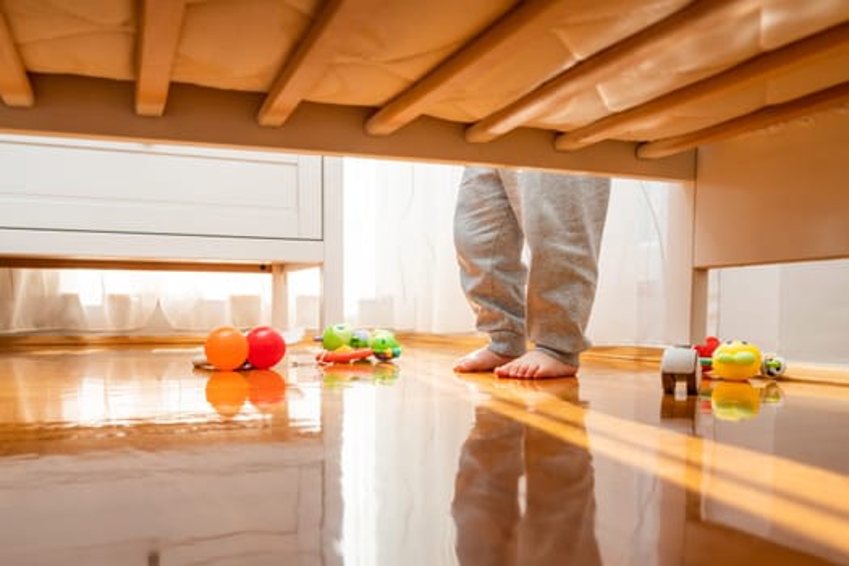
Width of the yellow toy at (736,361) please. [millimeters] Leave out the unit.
71
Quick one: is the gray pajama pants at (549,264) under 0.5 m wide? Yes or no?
Yes.
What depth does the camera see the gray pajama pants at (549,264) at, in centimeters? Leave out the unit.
164.6
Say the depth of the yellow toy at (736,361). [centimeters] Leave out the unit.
162.9
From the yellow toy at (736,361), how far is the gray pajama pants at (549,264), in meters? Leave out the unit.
0.307
